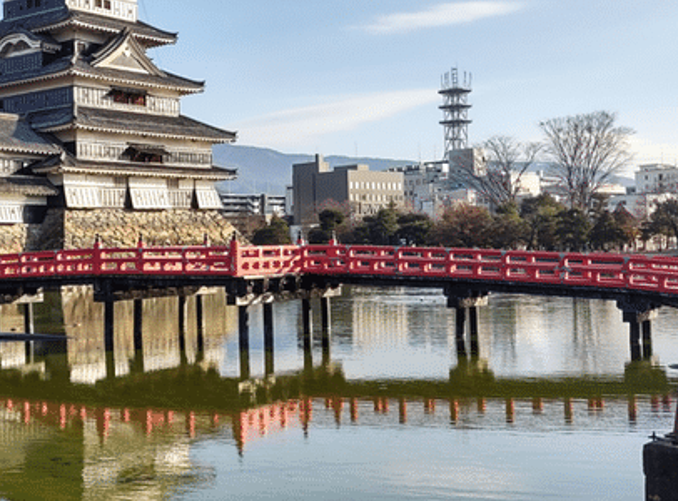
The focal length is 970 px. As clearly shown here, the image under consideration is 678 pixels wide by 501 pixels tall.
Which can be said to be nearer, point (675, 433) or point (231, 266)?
point (675, 433)

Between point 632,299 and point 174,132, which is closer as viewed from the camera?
point 632,299

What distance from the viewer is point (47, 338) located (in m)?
29.7

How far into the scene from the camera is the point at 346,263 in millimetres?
26084

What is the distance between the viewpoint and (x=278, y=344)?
2829 cm

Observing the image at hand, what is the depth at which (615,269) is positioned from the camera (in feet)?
73.9

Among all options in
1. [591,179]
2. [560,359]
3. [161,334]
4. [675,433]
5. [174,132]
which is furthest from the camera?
[591,179]

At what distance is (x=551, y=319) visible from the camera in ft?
111

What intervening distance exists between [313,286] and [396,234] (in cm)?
3589

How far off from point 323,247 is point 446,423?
11177 millimetres

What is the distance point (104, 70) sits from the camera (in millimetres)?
47763

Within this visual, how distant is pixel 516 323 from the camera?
32684 millimetres

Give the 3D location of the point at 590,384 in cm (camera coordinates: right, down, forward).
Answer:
(509, 273, 2025)

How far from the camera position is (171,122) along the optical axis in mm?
51563

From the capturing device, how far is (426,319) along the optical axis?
110 ft

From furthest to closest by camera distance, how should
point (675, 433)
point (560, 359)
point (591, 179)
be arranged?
point (591, 179), point (560, 359), point (675, 433)

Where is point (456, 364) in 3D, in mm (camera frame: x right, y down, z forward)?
(2759, 2697, 23270)

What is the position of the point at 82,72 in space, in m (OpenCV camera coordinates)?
(-12.44, -8.63, 46.22)

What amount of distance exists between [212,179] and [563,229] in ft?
66.5

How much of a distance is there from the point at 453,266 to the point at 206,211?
32252 mm

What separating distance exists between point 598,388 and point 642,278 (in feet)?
12.8

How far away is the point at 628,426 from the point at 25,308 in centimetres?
2086
